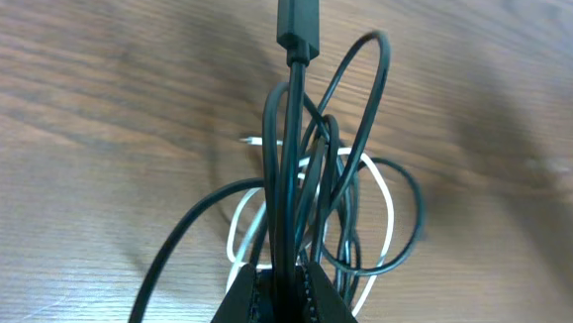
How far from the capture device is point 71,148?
8.67 inches

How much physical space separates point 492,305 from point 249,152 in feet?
1.017

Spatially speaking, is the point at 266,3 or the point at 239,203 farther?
the point at 266,3

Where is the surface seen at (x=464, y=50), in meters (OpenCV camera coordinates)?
(0.214, -0.134, 0.390)

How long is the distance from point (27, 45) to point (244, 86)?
0.157 m

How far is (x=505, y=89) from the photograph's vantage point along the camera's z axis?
40.8 centimetres

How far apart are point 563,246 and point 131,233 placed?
49.5cm

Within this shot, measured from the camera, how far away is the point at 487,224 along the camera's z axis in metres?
0.360

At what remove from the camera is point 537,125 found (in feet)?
1.384

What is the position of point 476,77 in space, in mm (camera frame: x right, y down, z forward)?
(229, -101, 390)

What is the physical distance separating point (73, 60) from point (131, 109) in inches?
2.04

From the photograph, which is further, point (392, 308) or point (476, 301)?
point (476, 301)

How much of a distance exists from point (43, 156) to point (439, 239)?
1.164 feet

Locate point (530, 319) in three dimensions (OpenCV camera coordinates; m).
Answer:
(0.277, 0.179, 0.363)

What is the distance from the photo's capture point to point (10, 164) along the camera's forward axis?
0.206m

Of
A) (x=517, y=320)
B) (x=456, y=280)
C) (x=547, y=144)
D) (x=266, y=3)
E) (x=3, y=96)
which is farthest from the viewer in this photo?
(x=547, y=144)

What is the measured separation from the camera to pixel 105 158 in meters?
0.227

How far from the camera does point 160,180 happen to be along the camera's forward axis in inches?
9.42

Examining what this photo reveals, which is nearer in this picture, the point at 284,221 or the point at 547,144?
the point at 284,221

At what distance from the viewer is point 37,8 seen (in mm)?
225

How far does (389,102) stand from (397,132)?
32 mm

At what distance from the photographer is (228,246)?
250 millimetres

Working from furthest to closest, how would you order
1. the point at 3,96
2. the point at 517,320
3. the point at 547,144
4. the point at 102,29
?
the point at 547,144 > the point at 517,320 > the point at 102,29 > the point at 3,96
